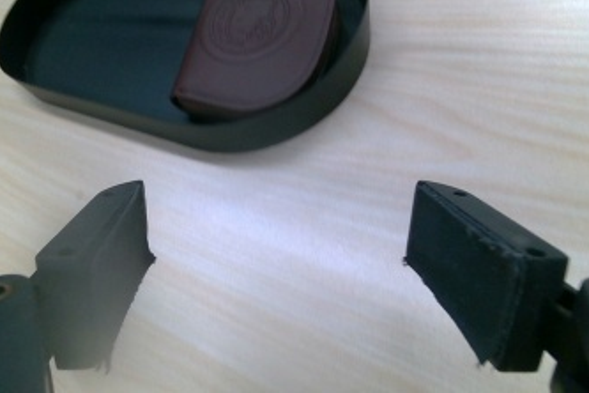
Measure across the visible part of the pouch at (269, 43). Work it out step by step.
Physical size ≈ 8.2 cm
Edge pixels: (190, 43), (331, 43)
Size in the image = 331 − 190 = 141 px
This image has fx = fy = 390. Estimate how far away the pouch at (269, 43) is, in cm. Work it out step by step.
Depth = focal length × physical size ÷ size in the image = 390 × 8.2 ÷ 141 = 22.7 cm
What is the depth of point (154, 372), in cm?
18.2
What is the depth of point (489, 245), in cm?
7.3
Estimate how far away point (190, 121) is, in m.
0.240
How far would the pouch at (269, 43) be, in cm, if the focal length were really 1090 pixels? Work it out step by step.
Depth = focal length × physical size ÷ size in the image = 1090 × 8.2 ÷ 141 = 63.4 cm
